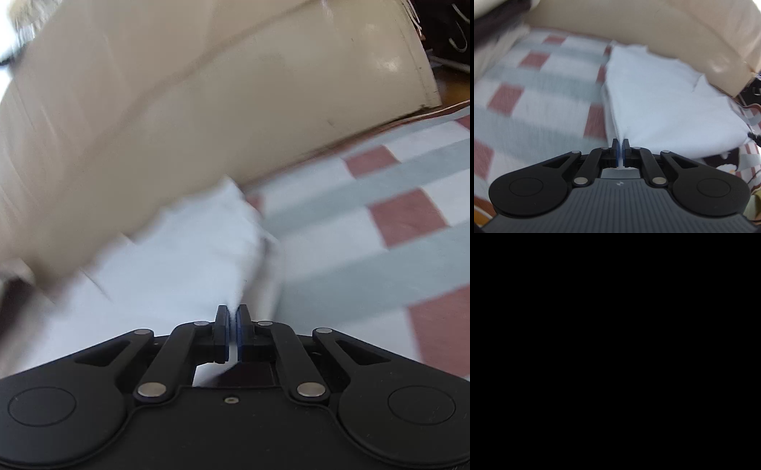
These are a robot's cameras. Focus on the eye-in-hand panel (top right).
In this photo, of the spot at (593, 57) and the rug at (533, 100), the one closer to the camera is the rug at (533, 100).
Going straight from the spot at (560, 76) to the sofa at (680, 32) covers 448 mm.
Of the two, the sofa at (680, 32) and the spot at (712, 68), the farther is the spot at (712, 68).
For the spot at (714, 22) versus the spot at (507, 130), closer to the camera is the spot at (507, 130).
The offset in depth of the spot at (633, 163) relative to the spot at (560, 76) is -181 mm.
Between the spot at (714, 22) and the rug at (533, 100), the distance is 646 mm.
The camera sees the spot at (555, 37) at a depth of 403 mm.
